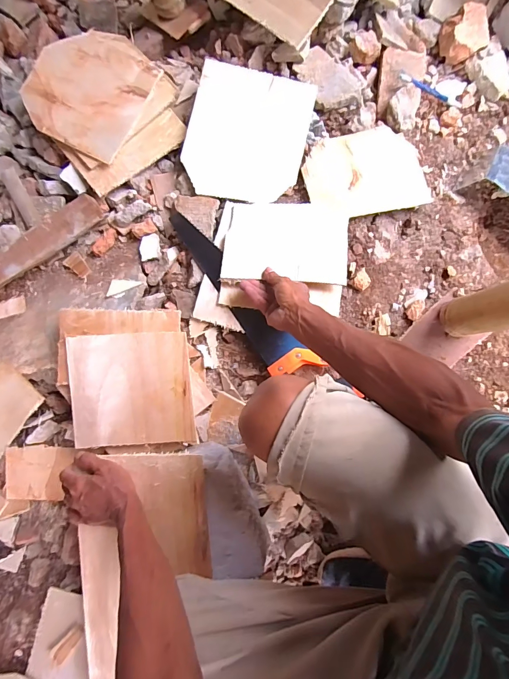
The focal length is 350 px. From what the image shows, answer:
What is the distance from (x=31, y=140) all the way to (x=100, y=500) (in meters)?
0.697

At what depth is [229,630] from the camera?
41.8 centimetres

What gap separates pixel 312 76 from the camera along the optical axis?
0.664 meters

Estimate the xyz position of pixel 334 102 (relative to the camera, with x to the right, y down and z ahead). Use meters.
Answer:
(0.152, -0.449, 0.667)

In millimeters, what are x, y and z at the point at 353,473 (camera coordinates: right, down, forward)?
(99, 134, 352)

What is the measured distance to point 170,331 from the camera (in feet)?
1.992

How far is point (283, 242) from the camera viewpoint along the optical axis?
0.634 meters

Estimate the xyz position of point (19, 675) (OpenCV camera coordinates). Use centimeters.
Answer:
(-39.9, 57.2, 59.8)

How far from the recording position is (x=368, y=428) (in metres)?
0.372

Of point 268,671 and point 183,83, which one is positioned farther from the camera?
point 183,83

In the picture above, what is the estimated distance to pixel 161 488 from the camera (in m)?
0.544

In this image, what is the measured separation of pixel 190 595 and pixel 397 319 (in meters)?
0.552

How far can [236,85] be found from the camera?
0.657 metres

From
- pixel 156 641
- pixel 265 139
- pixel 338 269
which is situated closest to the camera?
pixel 156 641

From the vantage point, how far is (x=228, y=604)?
1.434 ft

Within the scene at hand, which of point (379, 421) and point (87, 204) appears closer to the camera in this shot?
point (379, 421)

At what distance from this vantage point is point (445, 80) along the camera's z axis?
70.7cm

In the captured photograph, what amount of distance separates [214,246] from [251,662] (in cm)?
59.4

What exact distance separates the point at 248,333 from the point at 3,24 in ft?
2.694

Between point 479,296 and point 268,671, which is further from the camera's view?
point 479,296

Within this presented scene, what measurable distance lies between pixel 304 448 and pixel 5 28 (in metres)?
1.009

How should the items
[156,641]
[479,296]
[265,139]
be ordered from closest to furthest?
1. [156,641]
2. [479,296]
3. [265,139]

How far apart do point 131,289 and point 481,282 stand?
660 mm
